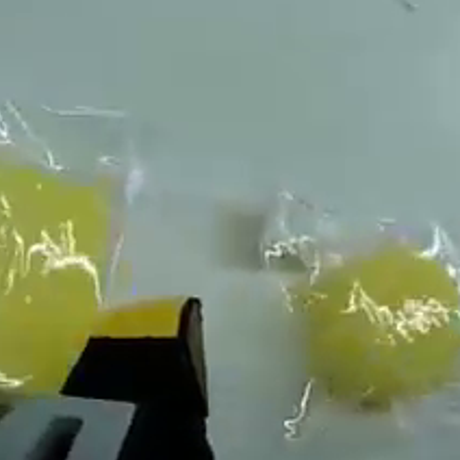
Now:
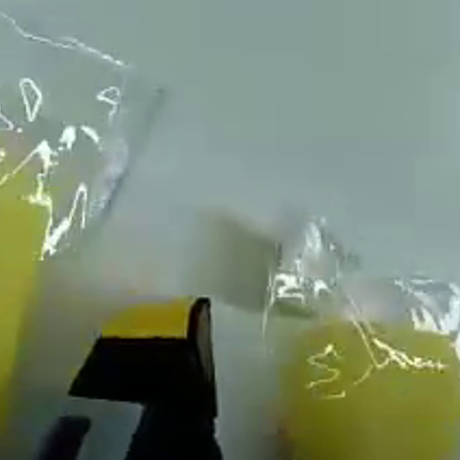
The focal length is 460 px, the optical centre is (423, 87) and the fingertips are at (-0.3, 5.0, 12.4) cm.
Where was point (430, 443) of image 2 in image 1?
[436, 352]
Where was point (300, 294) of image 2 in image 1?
[291, 249]
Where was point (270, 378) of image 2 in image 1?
[279, 319]
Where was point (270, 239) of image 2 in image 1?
[256, 213]
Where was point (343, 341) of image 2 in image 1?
[335, 279]
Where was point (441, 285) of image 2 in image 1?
[423, 224]
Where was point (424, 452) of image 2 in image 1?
[431, 359]
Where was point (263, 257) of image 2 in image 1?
[255, 227]
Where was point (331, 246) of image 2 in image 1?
[304, 207]
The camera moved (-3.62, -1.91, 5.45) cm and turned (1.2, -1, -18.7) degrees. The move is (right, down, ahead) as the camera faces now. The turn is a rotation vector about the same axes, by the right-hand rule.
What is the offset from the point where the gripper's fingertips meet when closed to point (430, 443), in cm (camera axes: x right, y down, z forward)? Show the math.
Same point in image 1: (436, 352)
Lens distortion: too large to triangulate
Estimated depth ≈ 13.8 cm
Right of the camera ≈ 0.3 cm
Down from the camera ≈ 13.7 cm
Offset = (right, down, depth) − fingertips = (0.3, 13.7, 13.8) − (-0.3, 5.0, 12.4) = (0.6, 8.7, 1.4) cm
If I closed now, would that point be between the fingertips? no
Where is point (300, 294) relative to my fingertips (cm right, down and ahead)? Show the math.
Same point in image 1: (291, 249)
Lens distortion: too large to triangulate
Estimated depth ≈ 16.0 cm
Right of the camera ≈ -4.7 cm
Down from the camera ≈ 7.9 cm
Offset = (right, down, depth) − fingertips = (-4.7, 7.9, 16.0) − (-0.3, 5.0, 12.4) = (-4.4, 2.9, 3.6) cm
If I closed now, would that point be between the fingertips? no
